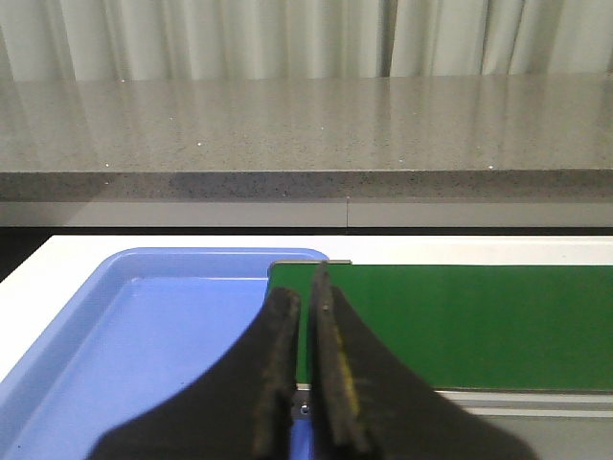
Input: What's the length of the vector from the point at column 266, row 223 to the point at column 288, row 264, in cm? Round it.
Output: 20 centimetres
Input: What's the length of the vector from the point at column 188, row 65 to the point at column 545, row 340, in cm? Round it.
Output: 104 centimetres
Input: What's the length of the vector from the point at column 28, row 218 to the point at column 587, row 283, in cm? Round it.
Output: 67 centimetres
Input: is the camera less than 200 centimetres away from the point at column 188, row 65
Return a boolean.
Output: true
Input: distance camera the point at column 266, row 223
I need it in cm. Round it.
Output: 64 centimetres
Input: At what distance from the camera does the point at column 288, row 264 appear, in cm? Round it.
Output: 44 centimetres
